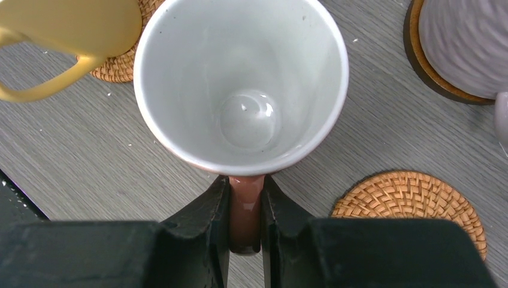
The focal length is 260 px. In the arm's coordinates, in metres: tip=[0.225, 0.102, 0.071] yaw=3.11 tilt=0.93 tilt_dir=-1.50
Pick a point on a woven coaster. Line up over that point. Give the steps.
Woven coaster: at (399, 194)
Going straight down, the gripper lands at: (245, 178)
Gap right in the image ≈ 0.106 m
Gap up in the image ≈ -0.015 m
Image right, in the arm's axes = (cos(yaw), sin(yaw)) = (cos(3.11), sin(3.11)) = (-1.000, 0.032)
Image up, in the arm's axes = (-sin(yaw), cos(yaw)) = (-0.032, -1.000)
Move = gap right · image right + gap up · image up = 0.106 · (-1.000, 0.032) + (-0.015) · (-0.032, -1.000) = (-0.106, 0.018) m
New position = tip + move = (0.225, 0.102) + (-0.106, 0.018) = (0.119, 0.120) m
Length of the move = √((-0.106)² + 0.018²) = 0.108 m
Already lined up (within 0.02 m)? 0.108 ≥ 0.02, so no
